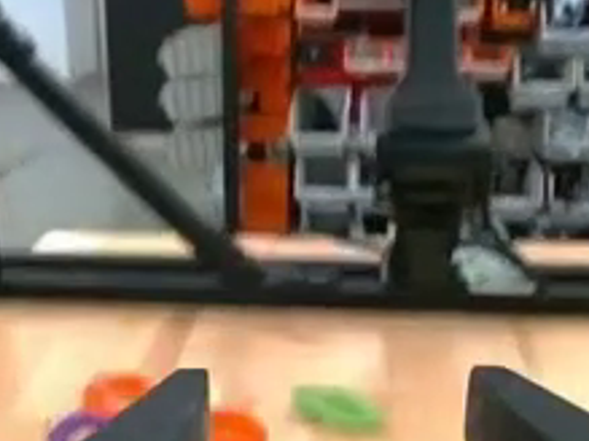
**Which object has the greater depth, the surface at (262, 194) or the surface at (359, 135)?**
the surface at (262, 194)

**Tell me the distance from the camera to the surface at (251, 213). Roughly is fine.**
2.7 meters

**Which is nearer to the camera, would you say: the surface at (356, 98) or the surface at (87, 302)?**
the surface at (87, 302)

